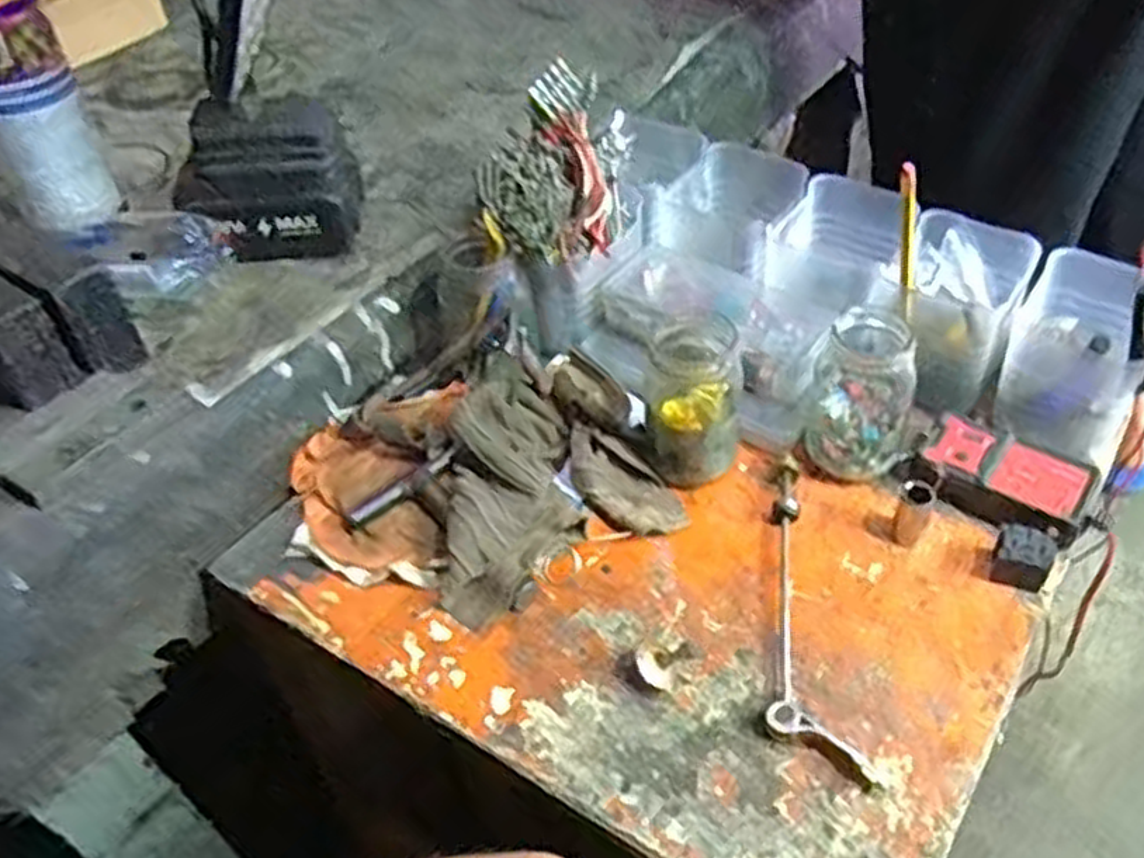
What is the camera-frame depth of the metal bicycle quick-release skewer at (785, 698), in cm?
56.7
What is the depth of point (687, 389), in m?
0.595
